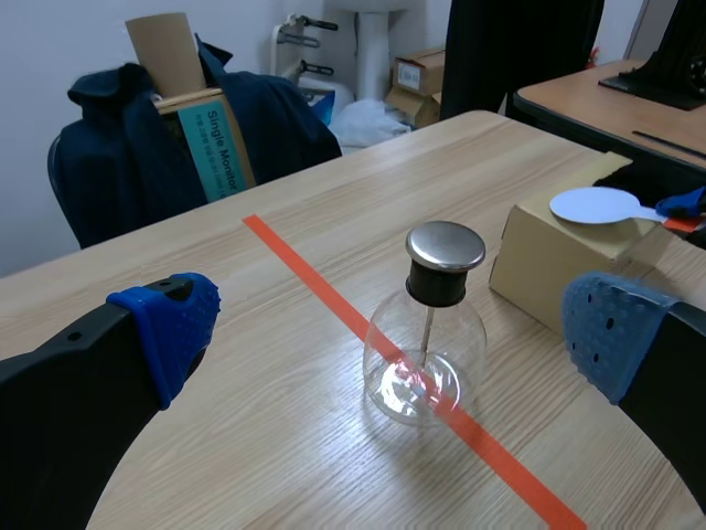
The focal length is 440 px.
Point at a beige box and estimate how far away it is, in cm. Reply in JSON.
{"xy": [420, 109], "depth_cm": 221.0}
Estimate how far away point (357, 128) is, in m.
2.225
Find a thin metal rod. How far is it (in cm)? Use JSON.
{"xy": [430, 309], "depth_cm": 28.5}
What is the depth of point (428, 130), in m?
0.746
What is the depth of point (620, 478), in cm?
30.9
